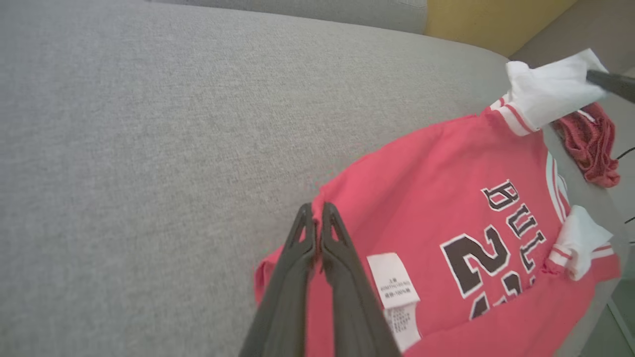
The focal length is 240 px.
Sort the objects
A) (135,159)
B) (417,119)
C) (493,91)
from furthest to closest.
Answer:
(493,91)
(417,119)
(135,159)

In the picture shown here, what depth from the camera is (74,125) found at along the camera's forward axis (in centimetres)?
13.7

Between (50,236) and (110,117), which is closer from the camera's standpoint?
(50,236)

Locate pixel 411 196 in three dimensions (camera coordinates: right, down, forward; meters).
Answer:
(0.077, 0.006, 0.200)

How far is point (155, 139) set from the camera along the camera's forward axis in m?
0.150

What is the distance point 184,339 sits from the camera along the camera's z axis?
11.7 cm

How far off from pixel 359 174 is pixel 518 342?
18.0 centimetres

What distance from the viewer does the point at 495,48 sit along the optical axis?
0.624 meters

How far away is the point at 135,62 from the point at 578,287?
458mm

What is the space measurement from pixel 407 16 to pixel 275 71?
481mm

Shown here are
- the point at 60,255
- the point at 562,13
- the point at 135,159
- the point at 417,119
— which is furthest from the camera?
the point at 562,13

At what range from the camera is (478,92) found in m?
0.335

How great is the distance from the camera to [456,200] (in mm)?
218

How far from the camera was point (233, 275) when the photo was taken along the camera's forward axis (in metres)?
0.135

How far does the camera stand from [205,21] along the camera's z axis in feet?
0.710

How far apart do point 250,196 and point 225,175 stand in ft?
0.067

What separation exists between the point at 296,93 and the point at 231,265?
146 millimetres

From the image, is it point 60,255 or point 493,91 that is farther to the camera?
point 493,91

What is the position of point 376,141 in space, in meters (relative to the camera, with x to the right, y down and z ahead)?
(0.052, -0.043, 0.214)

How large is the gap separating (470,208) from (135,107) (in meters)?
0.276

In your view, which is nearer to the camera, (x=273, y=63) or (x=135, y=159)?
(x=135, y=159)

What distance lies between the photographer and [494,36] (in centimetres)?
58.3

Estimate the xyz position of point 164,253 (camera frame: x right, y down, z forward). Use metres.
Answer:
(-0.081, 0.034, 0.128)
